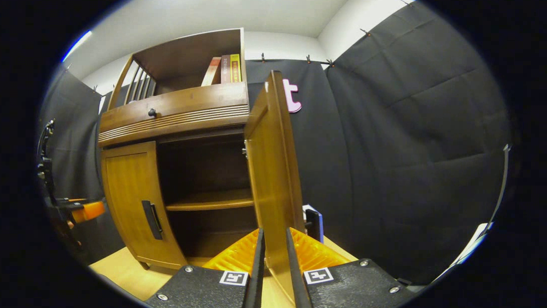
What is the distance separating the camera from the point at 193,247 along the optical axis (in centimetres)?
57.9

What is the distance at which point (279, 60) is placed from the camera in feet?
3.647

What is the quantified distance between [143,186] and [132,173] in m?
0.063

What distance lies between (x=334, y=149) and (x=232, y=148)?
2.075 ft

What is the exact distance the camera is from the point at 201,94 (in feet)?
1.337

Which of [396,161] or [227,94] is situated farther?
[396,161]

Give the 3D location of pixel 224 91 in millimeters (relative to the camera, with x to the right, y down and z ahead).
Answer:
(-141, -209, 422)

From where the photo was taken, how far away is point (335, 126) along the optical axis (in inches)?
39.96

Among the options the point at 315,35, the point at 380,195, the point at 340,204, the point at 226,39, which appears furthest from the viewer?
the point at 315,35

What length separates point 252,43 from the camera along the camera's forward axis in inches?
67.14

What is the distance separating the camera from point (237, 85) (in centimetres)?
43.3

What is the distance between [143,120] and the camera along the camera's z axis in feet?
1.176

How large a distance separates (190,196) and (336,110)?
1065 mm

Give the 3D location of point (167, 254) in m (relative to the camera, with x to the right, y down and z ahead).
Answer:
(-0.354, 0.388, 0.347)

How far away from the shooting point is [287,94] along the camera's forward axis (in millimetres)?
1023

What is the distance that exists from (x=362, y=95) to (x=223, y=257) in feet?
3.639

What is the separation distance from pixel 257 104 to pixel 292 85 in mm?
964

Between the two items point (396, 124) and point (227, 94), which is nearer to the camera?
point (227, 94)

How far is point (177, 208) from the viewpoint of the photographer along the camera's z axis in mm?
382

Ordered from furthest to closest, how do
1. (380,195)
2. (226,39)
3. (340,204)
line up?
1. (340,204)
2. (380,195)
3. (226,39)

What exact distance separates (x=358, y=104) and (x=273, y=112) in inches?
38.45

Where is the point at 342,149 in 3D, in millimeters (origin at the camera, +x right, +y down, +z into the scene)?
(454, -35, 991)

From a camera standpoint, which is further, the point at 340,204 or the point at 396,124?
the point at 340,204
